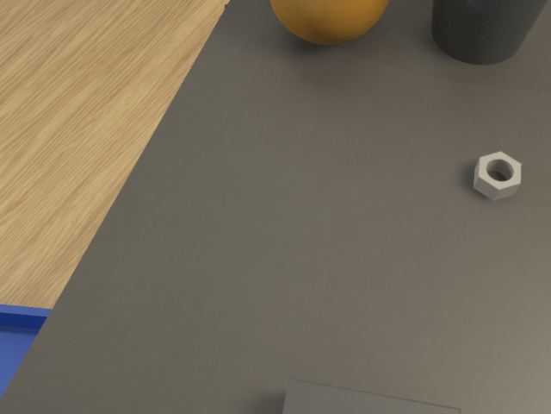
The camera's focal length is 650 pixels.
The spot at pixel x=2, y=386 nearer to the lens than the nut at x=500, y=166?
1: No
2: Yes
1
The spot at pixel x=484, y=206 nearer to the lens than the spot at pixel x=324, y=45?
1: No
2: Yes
2
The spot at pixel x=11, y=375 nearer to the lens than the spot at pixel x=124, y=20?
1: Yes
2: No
1
